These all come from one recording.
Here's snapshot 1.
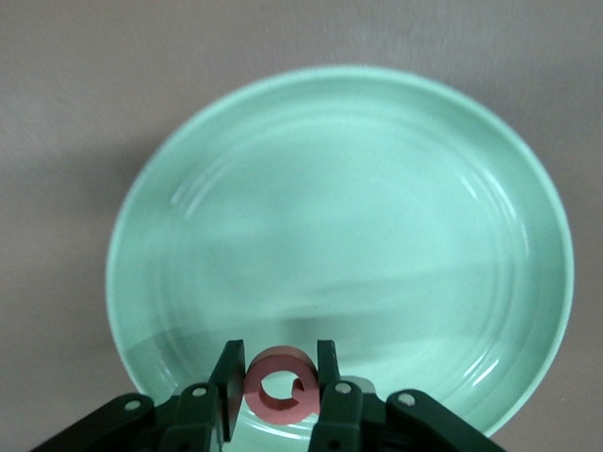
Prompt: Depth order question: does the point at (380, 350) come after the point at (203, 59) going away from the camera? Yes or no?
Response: Yes.

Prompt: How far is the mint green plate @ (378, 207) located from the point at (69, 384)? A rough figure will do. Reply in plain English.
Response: The real-world distance between the mint green plate @ (378, 207) and the point at (69, 384) is approximately 19 cm.

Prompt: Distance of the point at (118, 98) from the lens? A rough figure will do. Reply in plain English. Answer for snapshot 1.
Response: The point at (118, 98) sits 16 cm from the camera.

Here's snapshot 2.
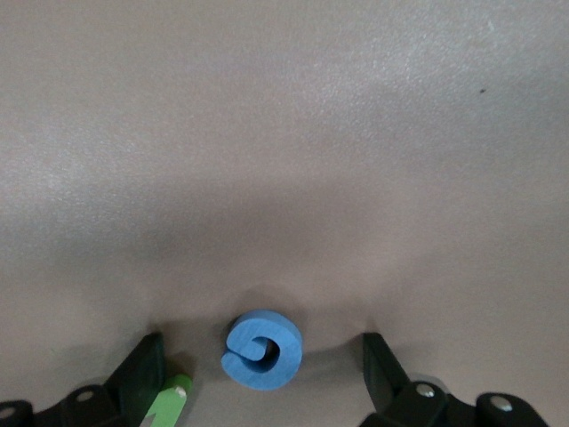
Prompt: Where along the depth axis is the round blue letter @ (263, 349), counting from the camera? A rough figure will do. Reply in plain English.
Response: The range from the camera to the round blue letter @ (263, 349) is 14 cm.

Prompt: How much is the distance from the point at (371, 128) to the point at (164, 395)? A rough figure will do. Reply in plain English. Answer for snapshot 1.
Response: Between the point at (371, 128) and the point at (164, 395), the distance is 16 cm.

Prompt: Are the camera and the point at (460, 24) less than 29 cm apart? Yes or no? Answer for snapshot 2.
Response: Yes.

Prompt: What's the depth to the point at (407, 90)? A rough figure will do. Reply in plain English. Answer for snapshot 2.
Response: The camera is separated from the point at (407, 90) by 12 cm.

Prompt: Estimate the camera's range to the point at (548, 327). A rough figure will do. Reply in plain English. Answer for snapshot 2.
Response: The point at (548, 327) is at a depth of 14 cm.

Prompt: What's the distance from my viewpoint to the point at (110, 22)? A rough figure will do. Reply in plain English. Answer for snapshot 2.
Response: From the lens, the point at (110, 22) is about 12 cm away.

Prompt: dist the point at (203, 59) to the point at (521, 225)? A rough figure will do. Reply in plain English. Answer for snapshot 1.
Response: The 3D distance between the point at (203, 59) and the point at (521, 225) comes to 15 cm.

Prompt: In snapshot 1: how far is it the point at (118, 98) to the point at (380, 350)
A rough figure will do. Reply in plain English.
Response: The direct distance between the point at (118, 98) and the point at (380, 350) works out to 17 cm.

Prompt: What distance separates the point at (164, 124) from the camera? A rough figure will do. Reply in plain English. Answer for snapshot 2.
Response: As far as I can tell, the point at (164, 124) is 13 cm from the camera.

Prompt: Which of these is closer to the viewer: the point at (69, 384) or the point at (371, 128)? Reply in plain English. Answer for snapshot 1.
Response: When the point at (69, 384) and the point at (371, 128) are compared by distance to the camera, the closer is the point at (371, 128).

